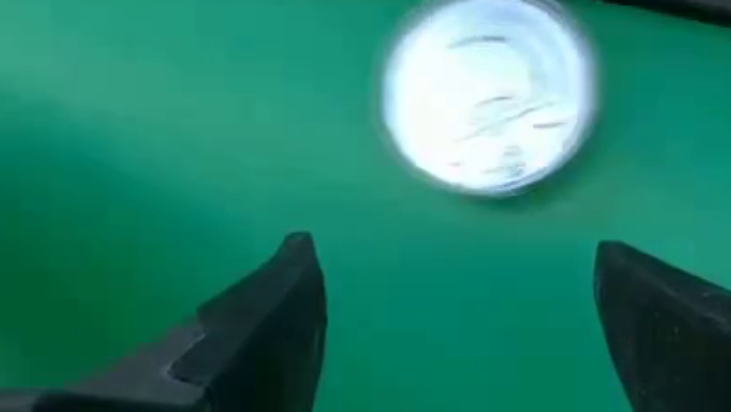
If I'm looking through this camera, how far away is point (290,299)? 86 mm.
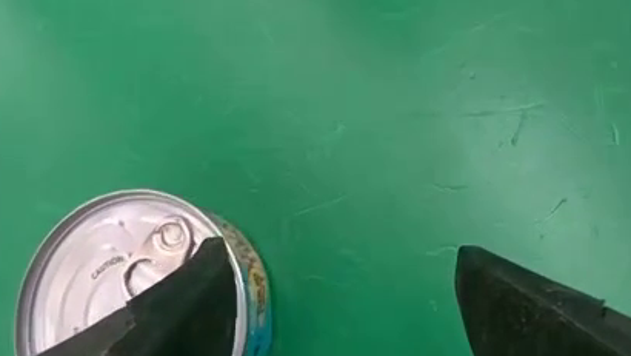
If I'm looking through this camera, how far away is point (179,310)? 73 mm.
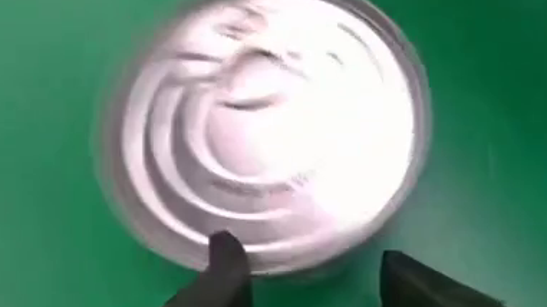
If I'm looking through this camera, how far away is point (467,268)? 124 mm.
